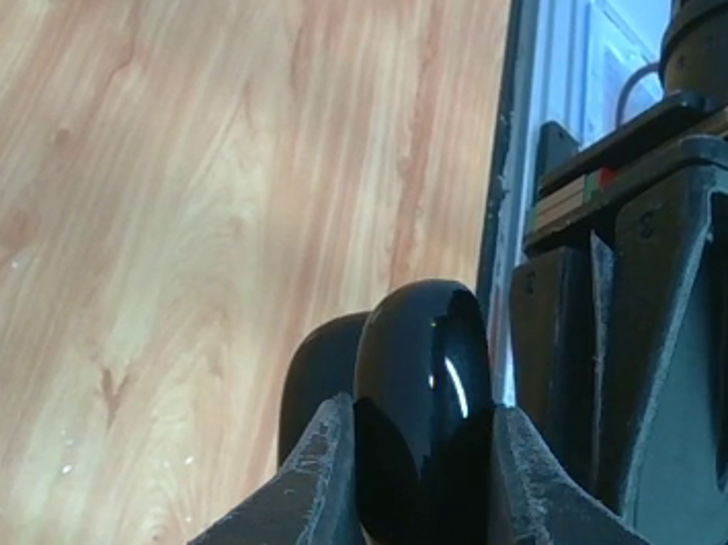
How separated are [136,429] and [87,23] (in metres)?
0.19

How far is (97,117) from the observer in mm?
408

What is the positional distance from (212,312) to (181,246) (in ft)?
0.11

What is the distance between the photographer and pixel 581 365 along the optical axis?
0.542 ft

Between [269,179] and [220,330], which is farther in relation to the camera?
[269,179]

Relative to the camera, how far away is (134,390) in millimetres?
377

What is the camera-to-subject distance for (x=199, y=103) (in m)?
0.45

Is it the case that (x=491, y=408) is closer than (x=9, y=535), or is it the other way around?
(x=491, y=408)

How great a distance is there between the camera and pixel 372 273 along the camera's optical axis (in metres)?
0.50

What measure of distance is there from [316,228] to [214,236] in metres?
0.07

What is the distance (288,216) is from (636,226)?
0.33 m

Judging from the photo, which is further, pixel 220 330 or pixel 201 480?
pixel 220 330

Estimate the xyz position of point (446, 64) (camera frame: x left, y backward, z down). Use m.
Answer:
(-0.057, -0.614, -0.142)

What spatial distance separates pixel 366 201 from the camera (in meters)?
0.52

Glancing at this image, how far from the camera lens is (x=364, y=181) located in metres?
0.52

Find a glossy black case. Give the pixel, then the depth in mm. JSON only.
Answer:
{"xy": [425, 400], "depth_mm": 138}

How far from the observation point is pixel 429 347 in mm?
143

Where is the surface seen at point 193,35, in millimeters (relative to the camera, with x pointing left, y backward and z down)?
(85, -462, -119)
